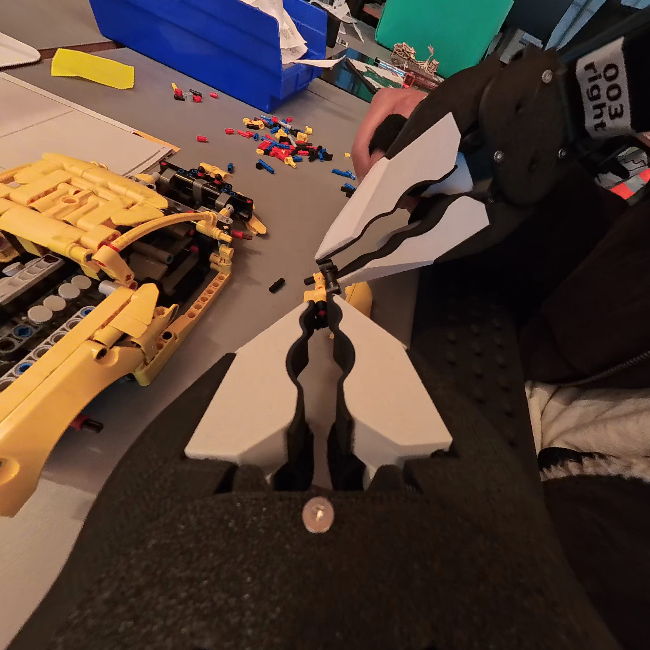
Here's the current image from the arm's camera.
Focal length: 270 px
the blue bin @ (211, 45) depth: 365 mm
camera-to-half-built yellow car @ (88, 263) distance: 125 mm
greater camera distance (the surface at (551, 348), the surface at (238, 384)): The surface at (551, 348)
the black connector @ (328, 276) vs the surface at (365, 588) closest: The surface at (365, 588)
